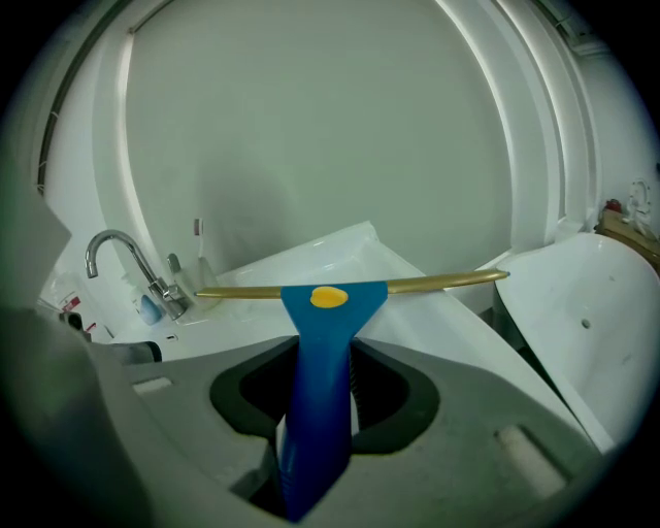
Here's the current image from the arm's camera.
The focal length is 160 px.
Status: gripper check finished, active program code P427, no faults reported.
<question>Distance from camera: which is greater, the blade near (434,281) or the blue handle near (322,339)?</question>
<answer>The blade</answer>
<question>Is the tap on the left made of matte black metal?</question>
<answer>No, the tap on the left is shiny and silver-coloured.</answer>
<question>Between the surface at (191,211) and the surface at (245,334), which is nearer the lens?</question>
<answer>The surface at (245,334)</answer>
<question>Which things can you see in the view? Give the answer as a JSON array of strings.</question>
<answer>["squeegee", "gripper", "faucet", "sink", "mirror", "toothbrush", "bathtub"]</answer>
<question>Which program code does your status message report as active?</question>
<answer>The active program code is P427.</answer>
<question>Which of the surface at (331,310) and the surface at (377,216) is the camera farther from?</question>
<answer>The surface at (377,216)</answer>
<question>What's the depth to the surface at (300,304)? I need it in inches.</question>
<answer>4.5 in</answer>
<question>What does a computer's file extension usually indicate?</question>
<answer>It usually indicates the file's format, which helps the computer choose a program to open it.</answer>
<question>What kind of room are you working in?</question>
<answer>I'm in a bathroom.</answer>
